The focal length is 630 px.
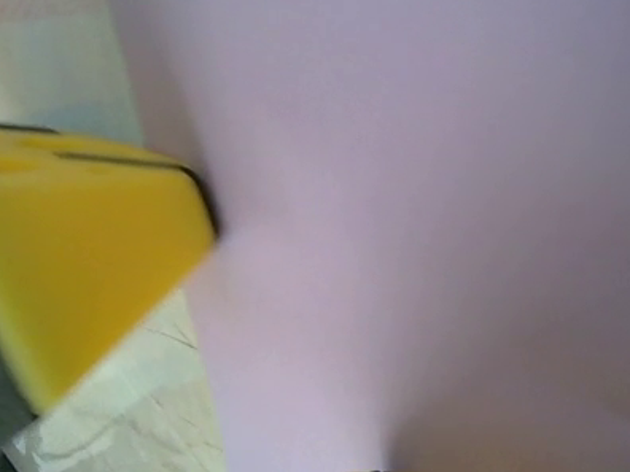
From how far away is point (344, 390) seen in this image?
0.098 m

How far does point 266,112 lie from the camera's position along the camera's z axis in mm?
90

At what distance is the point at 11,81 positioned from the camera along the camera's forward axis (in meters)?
0.170

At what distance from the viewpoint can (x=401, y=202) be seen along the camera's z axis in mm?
75

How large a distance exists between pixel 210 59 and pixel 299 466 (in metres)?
0.075

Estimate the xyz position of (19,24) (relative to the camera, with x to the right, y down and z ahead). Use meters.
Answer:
(-0.067, -0.048, 0.152)

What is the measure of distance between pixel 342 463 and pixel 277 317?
0.028 metres

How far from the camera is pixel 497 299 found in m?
0.068

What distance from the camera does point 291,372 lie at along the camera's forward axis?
0.109m

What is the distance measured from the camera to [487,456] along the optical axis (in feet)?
0.253

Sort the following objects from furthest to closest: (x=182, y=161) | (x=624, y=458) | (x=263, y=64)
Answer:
(x=182, y=161)
(x=263, y=64)
(x=624, y=458)

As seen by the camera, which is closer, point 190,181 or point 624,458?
point 624,458

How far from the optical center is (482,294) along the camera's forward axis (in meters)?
0.069

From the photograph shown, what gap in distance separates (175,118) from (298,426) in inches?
2.31

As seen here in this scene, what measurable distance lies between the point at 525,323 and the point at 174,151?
73 millimetres

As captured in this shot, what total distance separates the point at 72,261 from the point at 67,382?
1.8 cm

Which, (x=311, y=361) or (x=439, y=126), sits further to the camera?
(x=311, y=361)

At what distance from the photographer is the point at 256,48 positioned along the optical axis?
0.285 feet

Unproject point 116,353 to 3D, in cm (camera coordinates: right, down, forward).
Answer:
(-5.6, 3.4, 18.2)

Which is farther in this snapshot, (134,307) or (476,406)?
(134,307)

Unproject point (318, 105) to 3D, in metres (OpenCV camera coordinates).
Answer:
(0.001, -0.016, 0.081)

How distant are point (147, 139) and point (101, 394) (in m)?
0.122

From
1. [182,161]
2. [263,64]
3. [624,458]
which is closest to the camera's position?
[624,458]
